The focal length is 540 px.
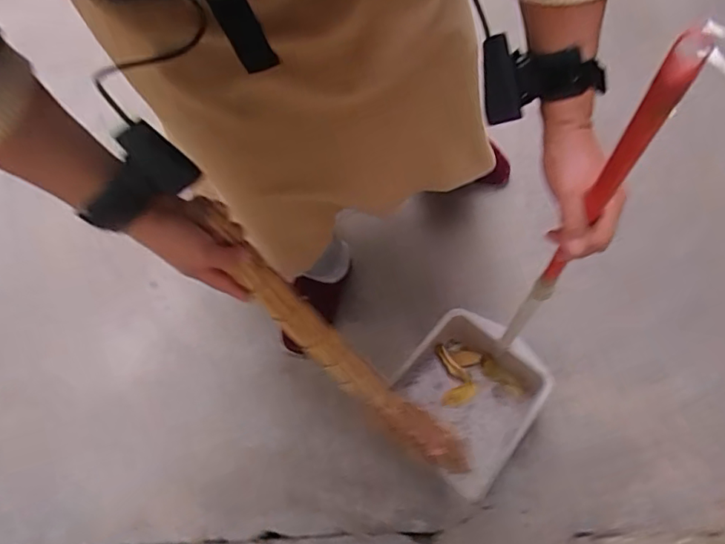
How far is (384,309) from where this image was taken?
108.6 centimetres

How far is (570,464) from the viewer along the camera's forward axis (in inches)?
37.03

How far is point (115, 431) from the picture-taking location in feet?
3.447

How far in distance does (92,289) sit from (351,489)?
2.183 ft

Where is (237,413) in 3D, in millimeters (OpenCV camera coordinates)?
(-227, 261, 1025)

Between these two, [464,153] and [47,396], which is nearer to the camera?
[464,153]

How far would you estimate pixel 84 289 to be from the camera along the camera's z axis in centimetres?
116.4

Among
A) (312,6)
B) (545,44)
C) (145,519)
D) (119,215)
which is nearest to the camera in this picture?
(545,44)

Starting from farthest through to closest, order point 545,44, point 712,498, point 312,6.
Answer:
1. point 712,498
2. point 312,6
3. point 545,44

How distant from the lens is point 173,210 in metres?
0.505

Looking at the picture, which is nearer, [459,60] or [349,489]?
[459,60]

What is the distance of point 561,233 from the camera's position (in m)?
0.431

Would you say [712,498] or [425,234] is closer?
[712,498]

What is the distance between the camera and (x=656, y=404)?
0.946 meters

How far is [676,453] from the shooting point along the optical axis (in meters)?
0.904

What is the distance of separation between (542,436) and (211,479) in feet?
1.994

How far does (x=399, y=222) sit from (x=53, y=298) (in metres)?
0.717

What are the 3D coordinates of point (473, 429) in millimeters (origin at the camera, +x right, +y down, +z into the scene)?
(206, 289, 969)

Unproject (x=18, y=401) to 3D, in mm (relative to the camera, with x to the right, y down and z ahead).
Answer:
(-640, 243, 1087)

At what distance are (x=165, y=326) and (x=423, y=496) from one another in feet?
1.969

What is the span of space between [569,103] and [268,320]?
2.530ft

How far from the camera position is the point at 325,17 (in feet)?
1.945

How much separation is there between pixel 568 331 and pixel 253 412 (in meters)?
0.624
